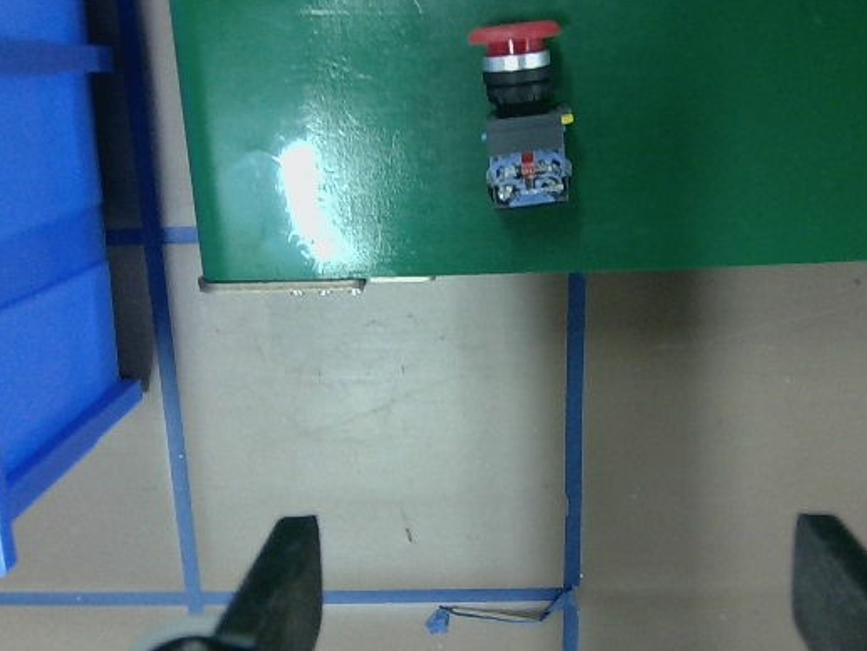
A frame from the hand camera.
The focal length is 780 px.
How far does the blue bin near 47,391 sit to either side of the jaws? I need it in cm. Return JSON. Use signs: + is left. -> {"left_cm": 23.5}
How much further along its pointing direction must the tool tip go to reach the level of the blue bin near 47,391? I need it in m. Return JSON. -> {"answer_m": 0.211}
